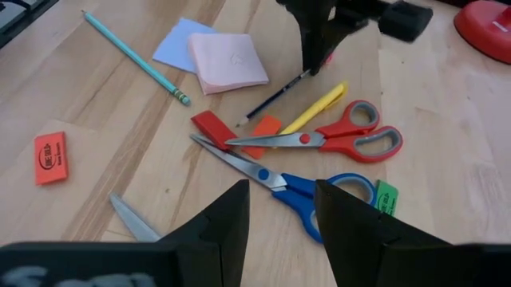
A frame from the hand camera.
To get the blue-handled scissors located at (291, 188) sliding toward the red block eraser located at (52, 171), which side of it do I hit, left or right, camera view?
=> right
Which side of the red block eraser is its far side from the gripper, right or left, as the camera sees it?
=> left
